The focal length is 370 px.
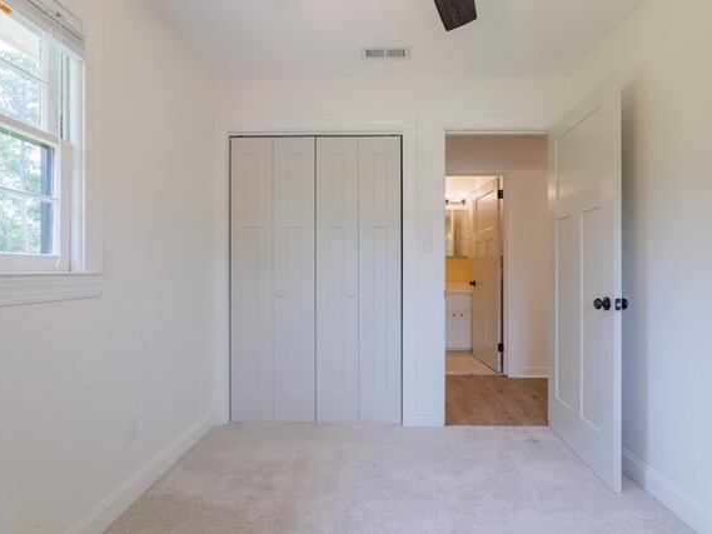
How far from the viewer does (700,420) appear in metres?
1.42

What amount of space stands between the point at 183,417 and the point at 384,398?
1246mm

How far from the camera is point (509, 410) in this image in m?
2.71

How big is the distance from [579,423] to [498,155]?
253cm

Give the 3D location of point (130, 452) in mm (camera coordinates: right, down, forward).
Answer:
(-1024, 846, 1721)

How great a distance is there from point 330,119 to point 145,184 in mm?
1239

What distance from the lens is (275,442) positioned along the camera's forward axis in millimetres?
2276

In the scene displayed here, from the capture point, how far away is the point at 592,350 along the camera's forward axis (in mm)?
1867

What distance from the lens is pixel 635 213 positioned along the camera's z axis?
70.6 inches

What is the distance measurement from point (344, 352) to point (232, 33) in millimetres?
2040

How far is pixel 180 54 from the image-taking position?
2.14 metres

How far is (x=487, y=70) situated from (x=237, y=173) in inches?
71.5

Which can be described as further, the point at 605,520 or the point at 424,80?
the point at 424,80

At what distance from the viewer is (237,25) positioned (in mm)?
1999

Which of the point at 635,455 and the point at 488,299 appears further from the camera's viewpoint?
the point at 488,299

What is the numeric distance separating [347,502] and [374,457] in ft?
1.39

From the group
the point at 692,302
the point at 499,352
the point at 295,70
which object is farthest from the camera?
the point at 499,352

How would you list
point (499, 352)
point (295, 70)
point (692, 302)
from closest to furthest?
point (692, 302)
point (295, 70)
point (499, 352)

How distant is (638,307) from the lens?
176cm

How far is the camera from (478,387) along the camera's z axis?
3275 mm

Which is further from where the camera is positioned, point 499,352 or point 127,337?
point 499,352

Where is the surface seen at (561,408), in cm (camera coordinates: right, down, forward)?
(128, 88, 222)

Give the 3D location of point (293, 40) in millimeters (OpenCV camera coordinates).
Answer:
(-352, -1296, 2109)
